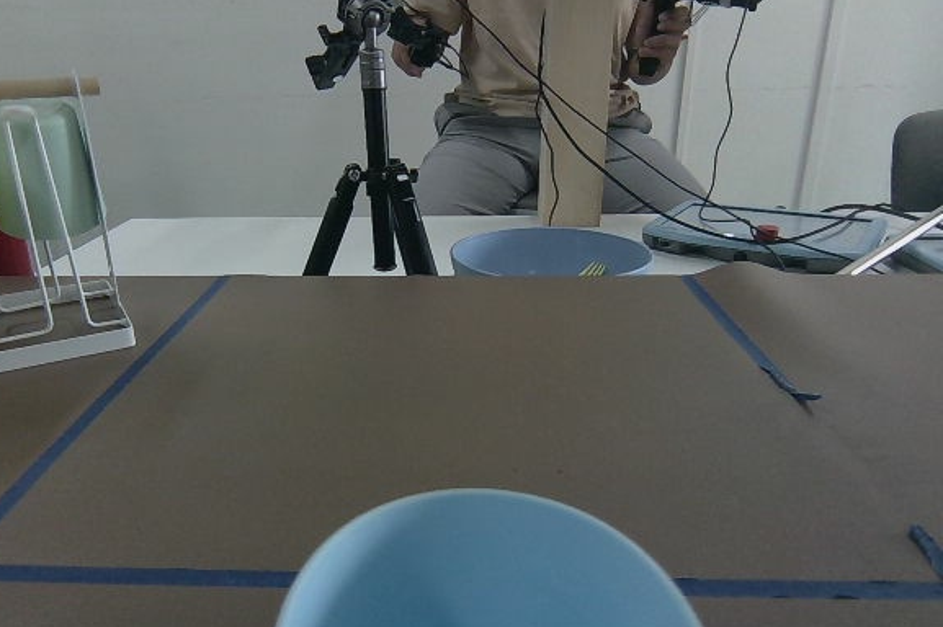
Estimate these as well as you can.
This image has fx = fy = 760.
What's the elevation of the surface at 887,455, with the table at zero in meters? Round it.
Its height is 0.00 meters.

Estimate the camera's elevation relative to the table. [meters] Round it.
It's 0.20 meters up.

